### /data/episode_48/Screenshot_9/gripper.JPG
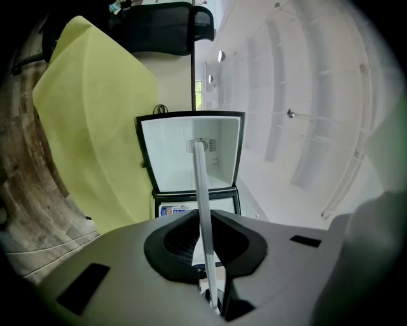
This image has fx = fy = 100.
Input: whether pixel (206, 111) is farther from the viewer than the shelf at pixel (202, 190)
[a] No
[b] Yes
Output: b
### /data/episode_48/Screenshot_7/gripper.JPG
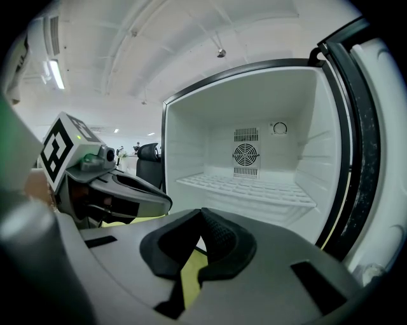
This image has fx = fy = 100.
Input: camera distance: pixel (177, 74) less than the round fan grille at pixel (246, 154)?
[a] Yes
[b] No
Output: b
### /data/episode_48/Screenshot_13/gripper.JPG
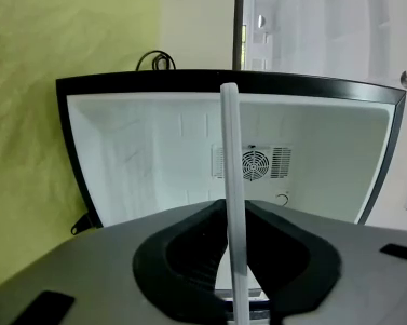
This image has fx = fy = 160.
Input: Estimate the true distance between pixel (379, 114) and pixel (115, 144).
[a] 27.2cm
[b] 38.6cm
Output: b
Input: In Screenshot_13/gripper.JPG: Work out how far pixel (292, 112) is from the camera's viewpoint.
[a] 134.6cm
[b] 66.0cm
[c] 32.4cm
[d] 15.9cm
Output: c
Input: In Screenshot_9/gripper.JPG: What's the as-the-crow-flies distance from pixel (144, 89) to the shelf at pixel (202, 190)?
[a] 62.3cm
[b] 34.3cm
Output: a
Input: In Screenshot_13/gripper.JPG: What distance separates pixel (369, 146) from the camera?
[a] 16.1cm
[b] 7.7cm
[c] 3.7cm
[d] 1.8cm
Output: a
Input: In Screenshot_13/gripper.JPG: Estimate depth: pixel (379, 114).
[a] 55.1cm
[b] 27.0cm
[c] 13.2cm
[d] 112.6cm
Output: c
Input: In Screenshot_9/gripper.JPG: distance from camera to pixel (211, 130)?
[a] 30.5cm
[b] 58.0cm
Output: b
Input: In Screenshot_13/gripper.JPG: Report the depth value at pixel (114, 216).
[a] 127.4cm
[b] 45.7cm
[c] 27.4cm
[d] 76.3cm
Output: c
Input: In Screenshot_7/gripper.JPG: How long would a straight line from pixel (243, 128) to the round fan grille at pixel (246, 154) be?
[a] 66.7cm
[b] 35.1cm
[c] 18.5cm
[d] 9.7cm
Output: d
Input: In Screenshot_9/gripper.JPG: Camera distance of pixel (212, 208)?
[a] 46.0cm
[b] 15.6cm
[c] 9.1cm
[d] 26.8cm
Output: a
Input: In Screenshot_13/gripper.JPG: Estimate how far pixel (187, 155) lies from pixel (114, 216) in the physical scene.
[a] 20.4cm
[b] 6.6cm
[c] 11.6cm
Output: a
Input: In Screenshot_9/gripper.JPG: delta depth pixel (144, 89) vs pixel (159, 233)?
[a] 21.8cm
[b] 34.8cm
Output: b
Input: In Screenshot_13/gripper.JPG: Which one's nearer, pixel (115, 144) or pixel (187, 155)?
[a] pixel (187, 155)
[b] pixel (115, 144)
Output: b
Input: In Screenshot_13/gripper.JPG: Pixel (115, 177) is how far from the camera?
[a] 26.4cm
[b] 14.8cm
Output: a
